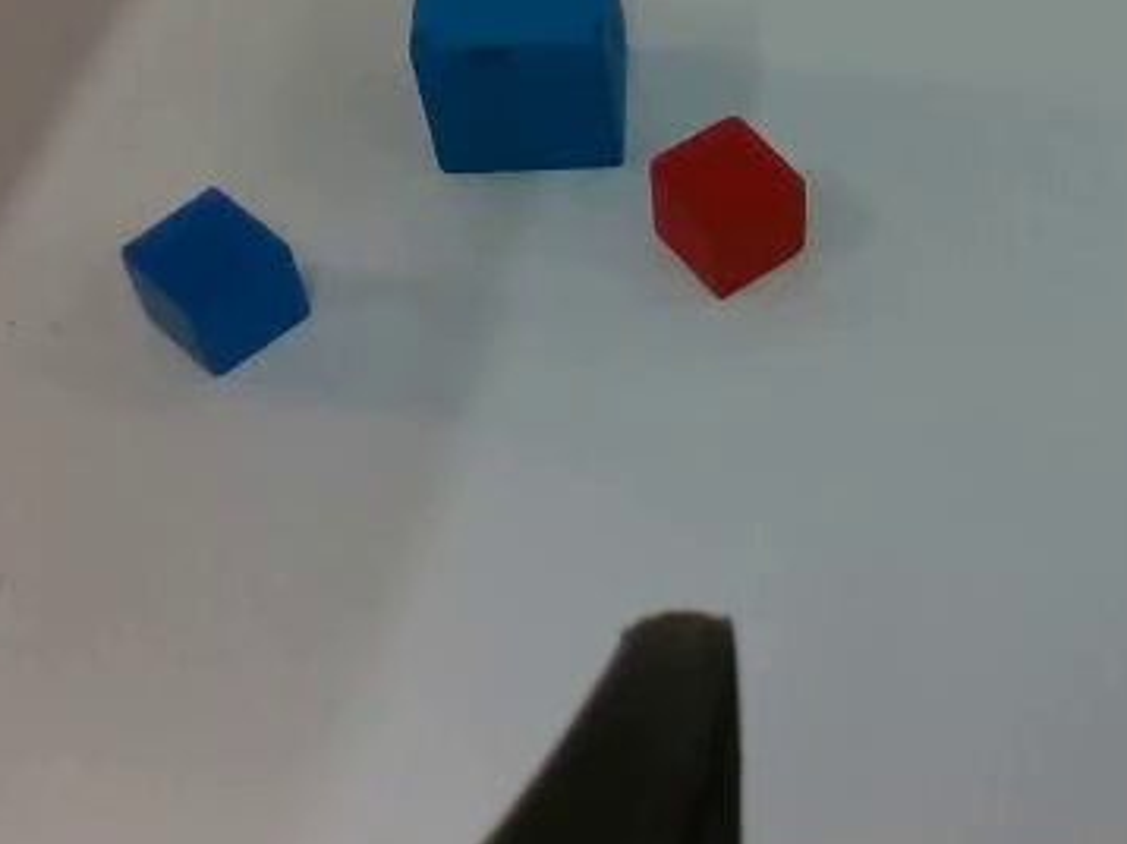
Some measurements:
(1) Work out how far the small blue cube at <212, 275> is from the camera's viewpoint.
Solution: 462 mm
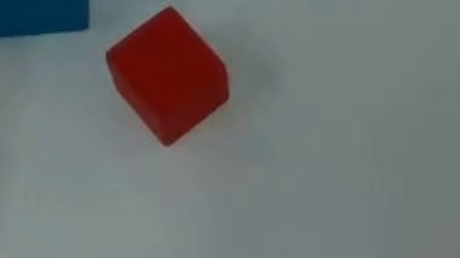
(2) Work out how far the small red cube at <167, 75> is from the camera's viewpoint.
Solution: 362 mm
